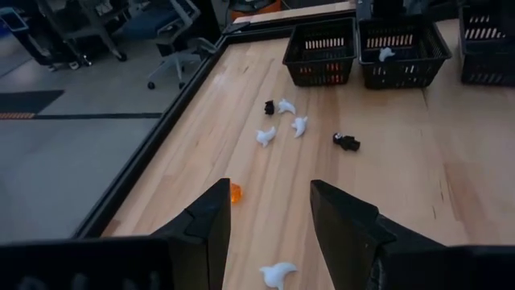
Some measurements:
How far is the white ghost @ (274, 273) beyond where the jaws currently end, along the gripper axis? 0.088 m
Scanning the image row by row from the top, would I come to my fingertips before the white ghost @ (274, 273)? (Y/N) Y
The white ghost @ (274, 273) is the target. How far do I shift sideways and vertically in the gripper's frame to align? right by 0.004 m; down by 0.135 m
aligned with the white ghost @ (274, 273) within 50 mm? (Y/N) N
